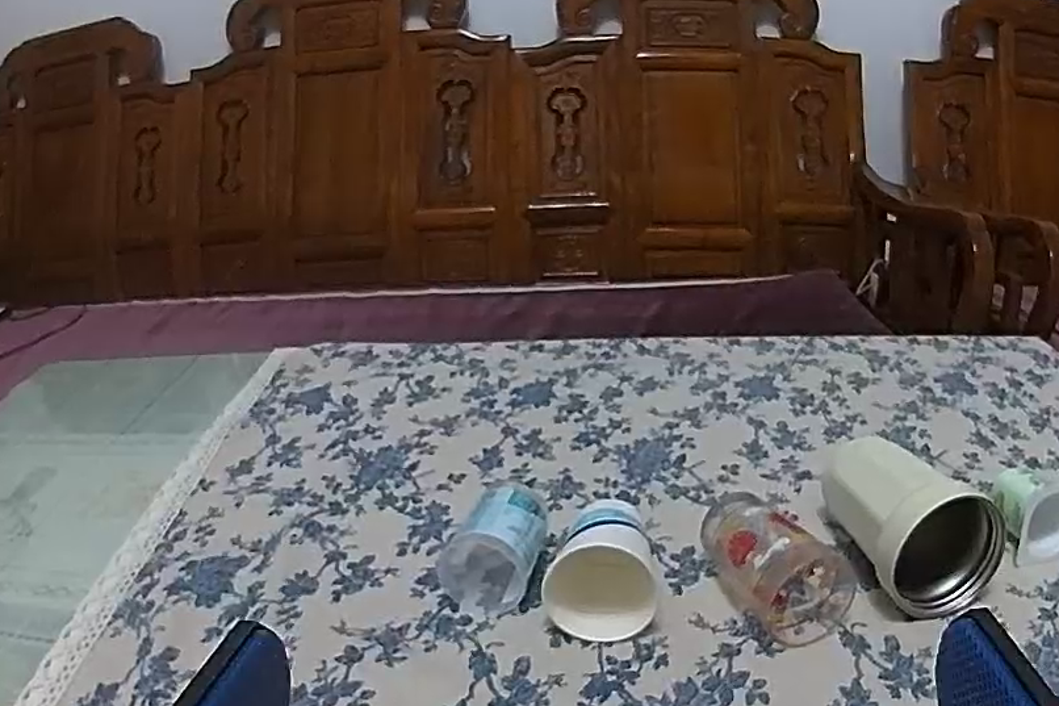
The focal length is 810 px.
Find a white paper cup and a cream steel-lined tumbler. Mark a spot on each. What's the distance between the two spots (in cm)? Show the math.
White paper cup: at (601, 588), depth: about 48.1 cm
Cream steel-lined tumbler: at (909, 529), depth: about 46.8 cm
Gap across the image: about 19.3 cm
Depth gap = 48.1 - 46.8 = 1.3 cm
Straight-line distance = sqrt(gap across the image^2 + depth gap^2) = sqrt(19.3^2 + 1.3^2) = 19.3 cm
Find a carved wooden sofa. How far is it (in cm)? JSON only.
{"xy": [421, 187], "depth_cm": 154.5}
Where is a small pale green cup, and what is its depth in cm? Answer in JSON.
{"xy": [1047, 516], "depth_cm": 54.3}
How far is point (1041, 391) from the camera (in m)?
0.832
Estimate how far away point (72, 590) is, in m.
0.506
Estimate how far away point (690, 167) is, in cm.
154.8
